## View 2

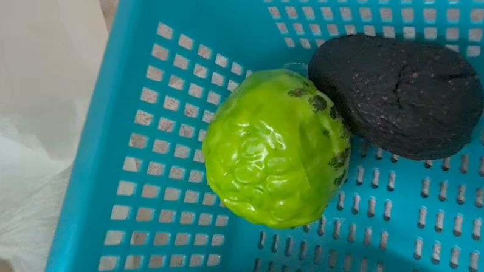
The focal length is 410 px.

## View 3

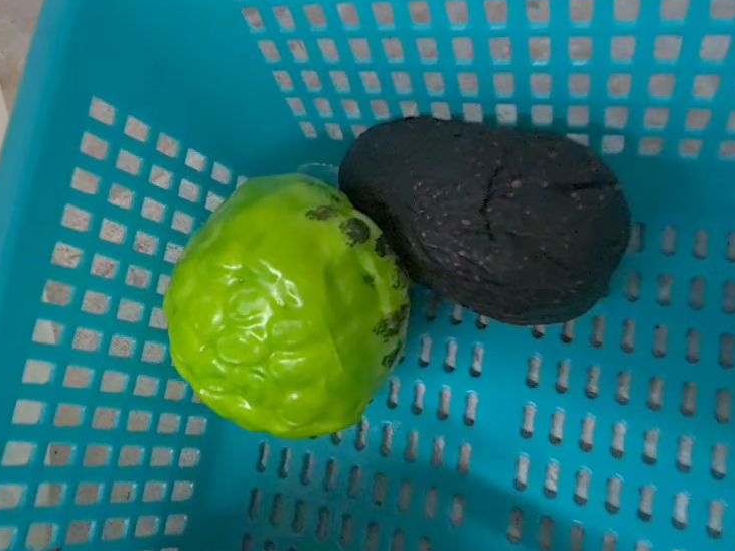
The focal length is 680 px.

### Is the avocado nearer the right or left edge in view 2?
right

